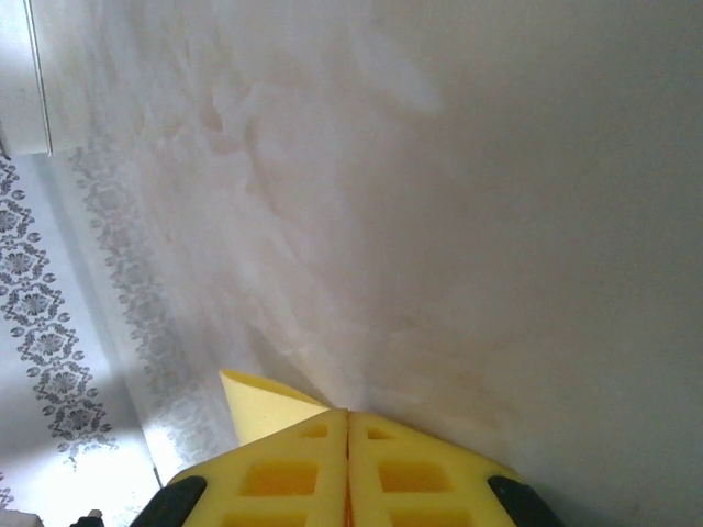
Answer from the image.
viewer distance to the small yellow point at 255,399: 5.3 inches
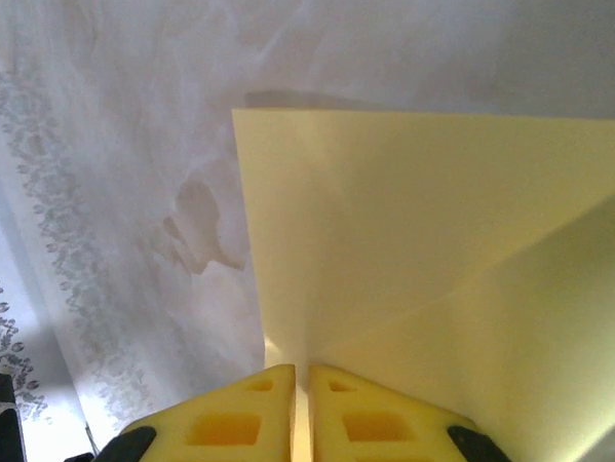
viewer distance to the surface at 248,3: 3.0 inches
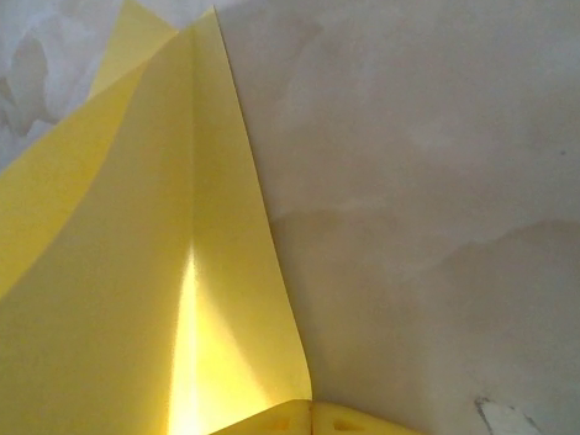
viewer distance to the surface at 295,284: 3.5 inches
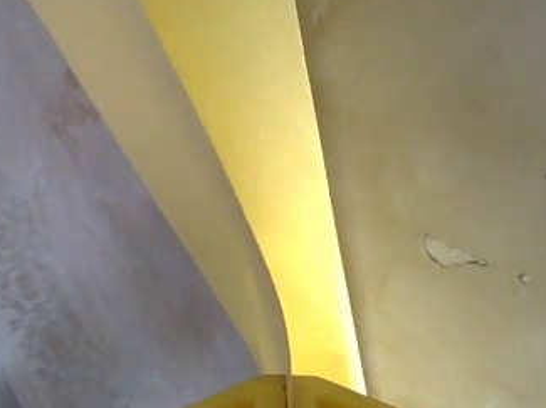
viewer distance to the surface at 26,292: 16.2 inches
